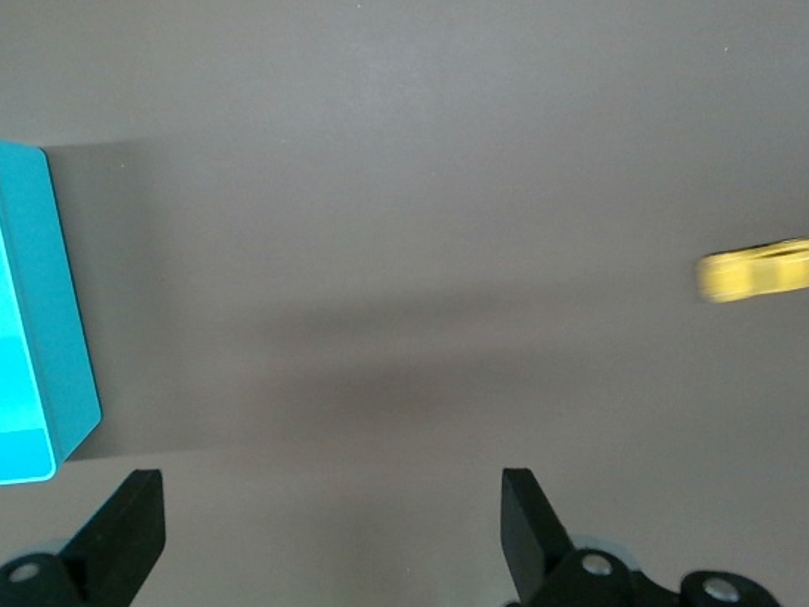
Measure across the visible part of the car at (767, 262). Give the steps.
Actual size: about 5.0 cm
Edge pixels: (764, 244), (773, 293)
Apparent size = sqrt((773 - 764)^2 + (293 - 244)^2) = 50 px
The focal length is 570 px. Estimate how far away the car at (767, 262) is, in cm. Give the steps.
Depth = focal length * actual size / apparent size = 570 * 5.0 / 50 = 57.0 cm
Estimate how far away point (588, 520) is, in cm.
60.7
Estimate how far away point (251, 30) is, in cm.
53.8
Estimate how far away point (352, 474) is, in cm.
61.4
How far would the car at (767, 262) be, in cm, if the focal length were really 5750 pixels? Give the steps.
Depth = focal length * actual size / apparent size = 5750 * 5.0 / 50 = 575.0 cm
